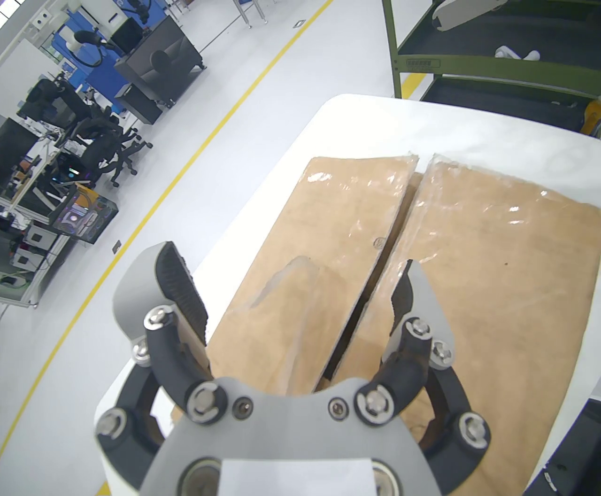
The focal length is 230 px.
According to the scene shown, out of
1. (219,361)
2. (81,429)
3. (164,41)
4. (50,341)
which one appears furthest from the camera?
(164,41)

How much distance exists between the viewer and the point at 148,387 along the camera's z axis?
78 millimetres

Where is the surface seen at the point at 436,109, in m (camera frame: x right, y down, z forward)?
(0.269, -0.262, 0.398)

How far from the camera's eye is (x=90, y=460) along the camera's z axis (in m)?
1.218

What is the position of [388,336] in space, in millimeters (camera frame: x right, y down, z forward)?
(67, 59, 154)

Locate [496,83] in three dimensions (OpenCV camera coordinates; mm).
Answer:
(846, -690, 840)

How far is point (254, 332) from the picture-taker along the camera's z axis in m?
0.203

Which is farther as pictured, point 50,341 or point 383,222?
point 50,341

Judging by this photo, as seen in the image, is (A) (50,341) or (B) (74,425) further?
(A) (50,341)

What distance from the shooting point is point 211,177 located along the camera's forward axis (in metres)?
1.802

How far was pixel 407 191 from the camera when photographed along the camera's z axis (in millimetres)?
184

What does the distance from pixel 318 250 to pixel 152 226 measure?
2111mm

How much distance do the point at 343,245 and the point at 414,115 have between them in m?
0.385

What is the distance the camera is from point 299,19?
92.90 inches

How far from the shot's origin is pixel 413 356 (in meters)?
0.073

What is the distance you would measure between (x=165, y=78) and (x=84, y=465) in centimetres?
391.1

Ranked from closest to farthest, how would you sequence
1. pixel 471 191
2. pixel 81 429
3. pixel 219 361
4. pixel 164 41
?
pixel 471 191, pixel 219 361, pixel 81 429, pixel 164 41

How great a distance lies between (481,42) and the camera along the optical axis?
63.9cm

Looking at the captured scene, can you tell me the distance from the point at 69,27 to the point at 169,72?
1220mm

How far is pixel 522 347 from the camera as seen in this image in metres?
0.122

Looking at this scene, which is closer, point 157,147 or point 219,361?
point 219,361

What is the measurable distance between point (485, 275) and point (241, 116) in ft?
7.565

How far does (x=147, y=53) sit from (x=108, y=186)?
1.718m
